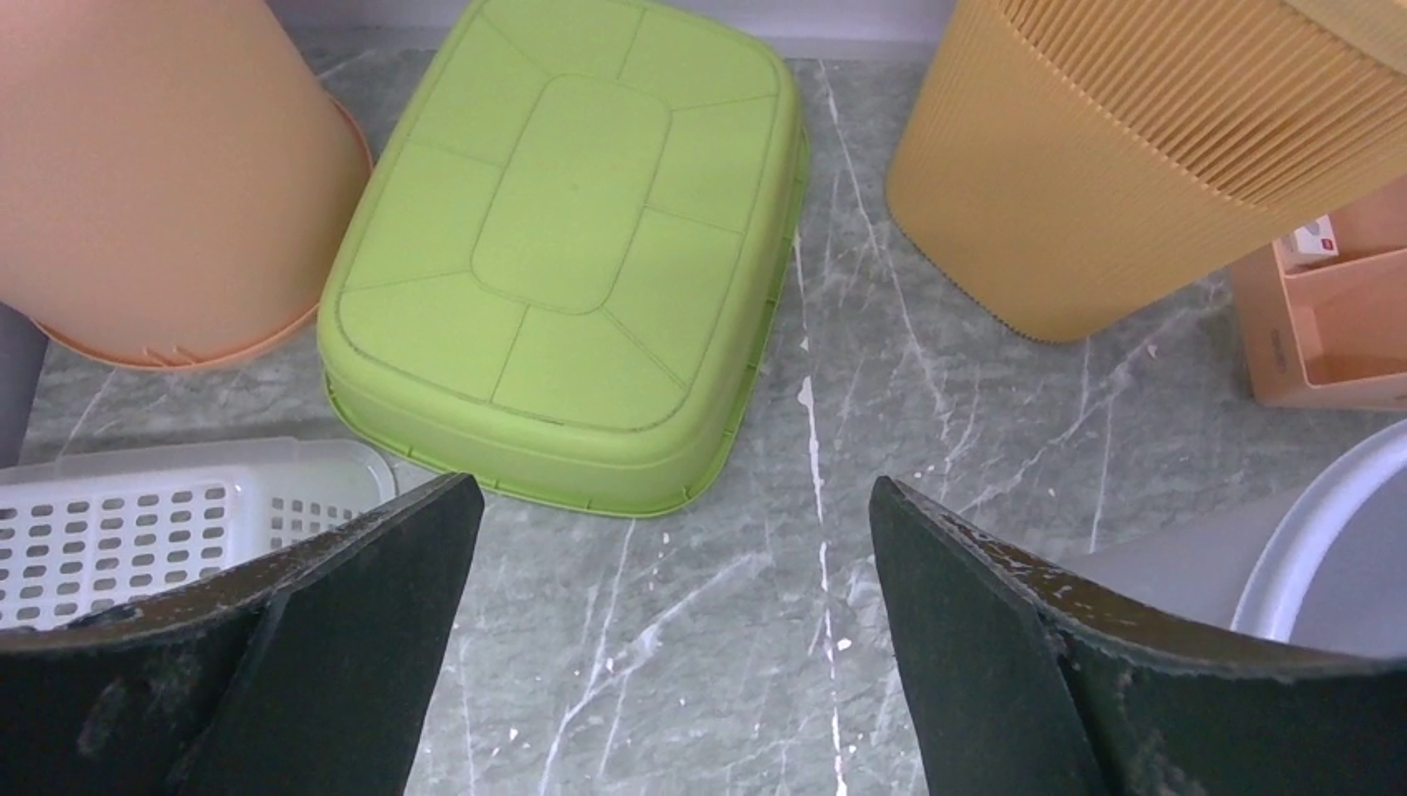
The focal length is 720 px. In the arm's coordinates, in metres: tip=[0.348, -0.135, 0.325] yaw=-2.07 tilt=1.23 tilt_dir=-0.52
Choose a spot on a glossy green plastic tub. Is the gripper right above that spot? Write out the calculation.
Glossy green plastic tub: pixel (555, 286)
Going straight down, the gripper lands at: (653, 597)
Gap right in the image ≈ -0.064 m
Gap up in the image ≈ 0.168 m
Image right, in the arm's axes = (cos(yaw), sin(yaw)) = (cos(-2.07), sin(-2.07)) = (-0.479, -0.878)
Image up, in the arm's axes = (-sin(yaw), cos(yaw)) = (0.878, -0.479)
Move = gap right × image right + gap up × image up = -0.064 × (-0.479, -0.878) + 0.168 × (0.878, -0.479) = (0.178, -0.024) m
Goal = tip + move = (0.348, -0.135) + (0.178, -0.024) = (0.526, -0.159) m
Length of the move = √(0.178² + (-0.024)²) = 0.180 m
Lined up (within 0.02 m)? 0.180 ≥ 0.02, so no
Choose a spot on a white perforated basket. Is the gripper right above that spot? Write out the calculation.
White perforated basket: pixel (125, 521)
Going straight down, the gripper lands at: (653, 597)
Gap right in the image ≈ -0.257 m
Gap up in the image ≈ 0.023 m
Image right, in the arm's axes = (cos(yaw), sin(yaw)) = (cos(-2.07), sin(-2.07)) = (-0.479, -0.878)
Image up, in the arm's axes = (-sin(yaw), cos(yaw)) = (0.878, -0.479)
Move = gap right × image right + gap up × image up = -0.257 × (-0.479, -0.878) + 0.023 × (0.878, -0.479) = (0.143, 0.215) m
Goal = tip + move = (0.348, -0.135) + (0.143, 0.215) = (0.491, 0.080) m
Length of the move = √(0.143² + 0.215²) = 0.258 m
Lined up (within 0.02 m)? 0.258 ≥ 0.02, so no
